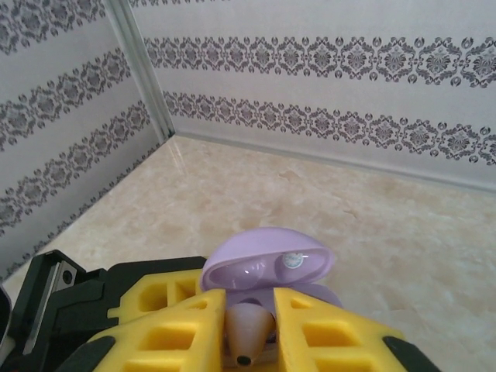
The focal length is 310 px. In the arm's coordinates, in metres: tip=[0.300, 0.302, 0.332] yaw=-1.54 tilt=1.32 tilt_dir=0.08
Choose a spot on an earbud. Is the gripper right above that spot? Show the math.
Earbud: pixel (246, 332)
Where the gripper would land: (250, 304)
Error right in the picture ≈ 0.000 m
Error up in the picture ≈ -0.011 m
Picture right, in the arm's axes = (cos(yaw), sin(yaw)) = (cos(-1.54), sin(-1.54)) = (0.031, -1.000)
Picture up, in the arm's axes = (-sin(yaw), cos(yaw)) = (1.000, 0.031)
Move = error right × picture right + error up × picture up = 0.000 × (0.031, -1.000) + (-0.011) × (1.000, 0.031) = (-0.011, 0.000) m
New position = tip + move = (0.300, 0.302) + (-0.011, 0.000) = (0.289, 0.302) m
Distance to move = √((-0.011)² + 0.000²) = 0.011 m
Lined up (within 0.02 m)? 0.011 < 0.02, so yes
